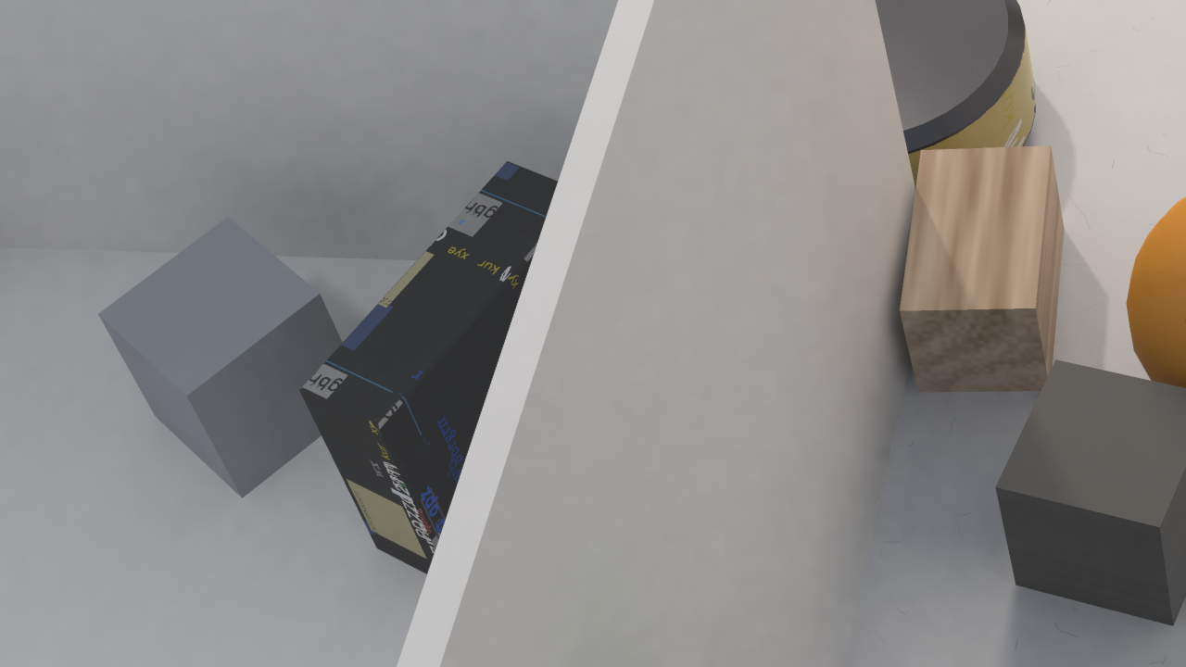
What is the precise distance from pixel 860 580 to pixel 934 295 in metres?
0.07

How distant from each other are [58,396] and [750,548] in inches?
10.84

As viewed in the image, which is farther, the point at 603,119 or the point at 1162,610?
the point at 1162,610

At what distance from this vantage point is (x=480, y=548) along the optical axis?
0.45 meters

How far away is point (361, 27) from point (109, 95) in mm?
89

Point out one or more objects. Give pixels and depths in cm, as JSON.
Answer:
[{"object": "cube", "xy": [227, 352], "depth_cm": 73.3}]

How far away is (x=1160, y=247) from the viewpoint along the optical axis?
26.59 inches

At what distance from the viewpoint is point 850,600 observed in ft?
2.25

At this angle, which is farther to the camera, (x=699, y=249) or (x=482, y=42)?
(x=482, y=42)

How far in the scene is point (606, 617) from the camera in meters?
0.51

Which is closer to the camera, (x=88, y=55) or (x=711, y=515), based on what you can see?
(x=711, y=515)

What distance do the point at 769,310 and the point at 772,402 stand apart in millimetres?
21

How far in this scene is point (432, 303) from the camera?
0.69m

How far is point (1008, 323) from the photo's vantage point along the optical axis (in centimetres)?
70.5

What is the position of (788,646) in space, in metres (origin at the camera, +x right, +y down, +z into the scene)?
(0.044, 0.071, 0.634)

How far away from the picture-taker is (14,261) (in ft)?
2.76

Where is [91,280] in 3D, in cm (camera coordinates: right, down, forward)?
(-14.9, -1.6, 82.9)

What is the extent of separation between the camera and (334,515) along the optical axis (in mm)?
748
